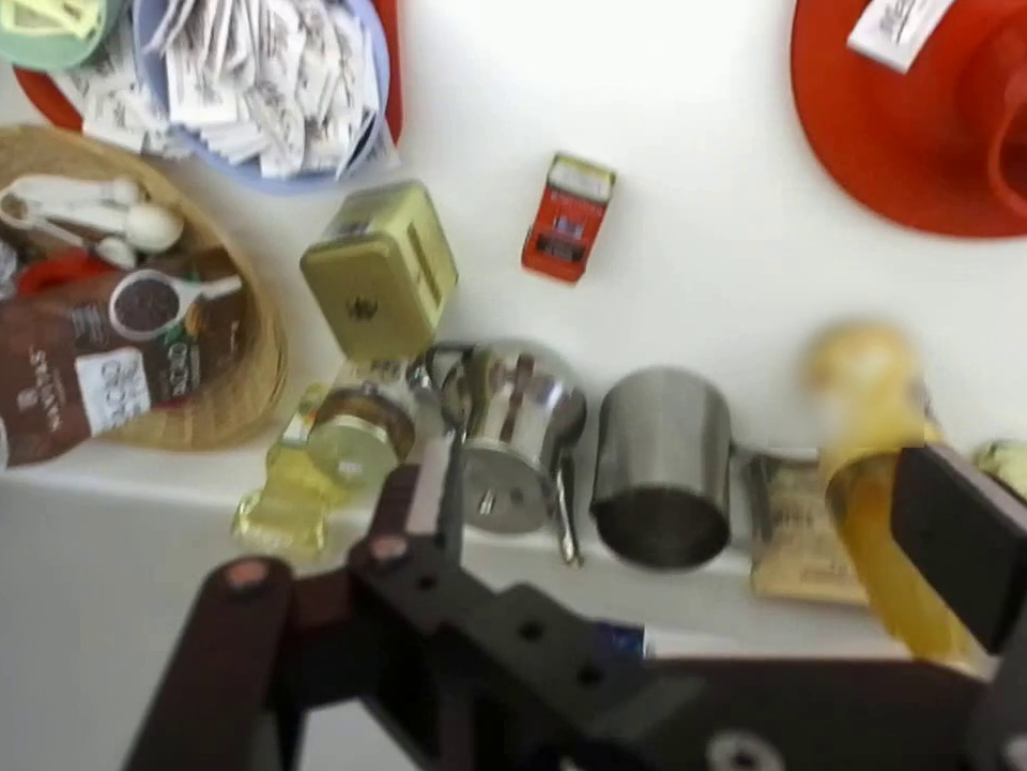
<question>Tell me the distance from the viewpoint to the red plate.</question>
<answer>About 465 millimeters.</answer>
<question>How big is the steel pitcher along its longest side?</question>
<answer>About 155 millimeters.</answer>
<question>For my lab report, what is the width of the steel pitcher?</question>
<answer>About 95 millimeters.</answer>
